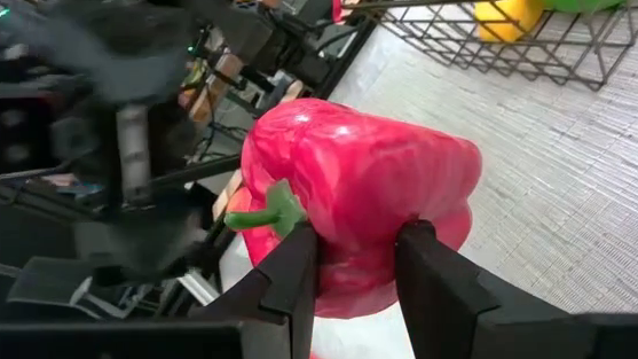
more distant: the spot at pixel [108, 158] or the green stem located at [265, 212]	The spot at pixel [108, 158]
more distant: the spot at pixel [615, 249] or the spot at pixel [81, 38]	The spot at pixel [615, 249]
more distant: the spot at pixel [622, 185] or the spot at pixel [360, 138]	The spot at pixel [622, 185]
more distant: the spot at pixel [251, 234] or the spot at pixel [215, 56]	The spot at pixel [215, 56]
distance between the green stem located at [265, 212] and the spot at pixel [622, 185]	8.5 inches
